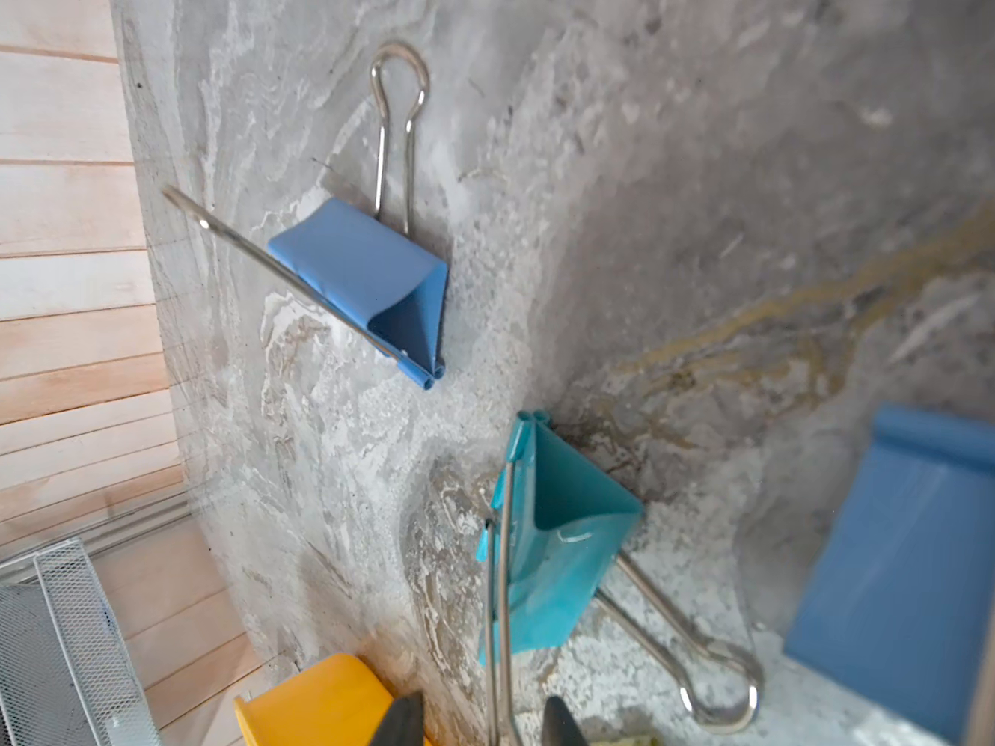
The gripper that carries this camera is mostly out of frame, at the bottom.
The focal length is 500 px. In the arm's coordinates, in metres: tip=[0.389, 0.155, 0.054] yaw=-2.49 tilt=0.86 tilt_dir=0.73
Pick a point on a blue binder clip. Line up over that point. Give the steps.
Blue binder clip: pixel (353, 266)
Going straight down, the gripper lands at: (616, 606)
Error right in the picture ≈ -0.076 m
Error up in the picture ≈ 0.063 m
Picture right, in the arm's axes = (cos(yaw), sin(yaw)) = (cos(-2.49), sin(-2.49)) = (-0.795, -0.606)
Picture up, in the arm's axes = (-sin(yaw), cos(yaw)) = (0.606, -0.795)
Move = error right × picture right + error up × picture up = -0.076 × (-0.795, -0.606) + 0.063 × (0.606, -0.795) = (0.099, -0.004) m
New position = tip + move = (0.389, 0.155) + (0.099, -0.004) = (0.488, 0.151) m
Distance to move = √(0.099² + (-0.004)²) = 0.099 m
Lined up to begin with (within 0.02 m)? 0.099 ≥ 0.02, so no
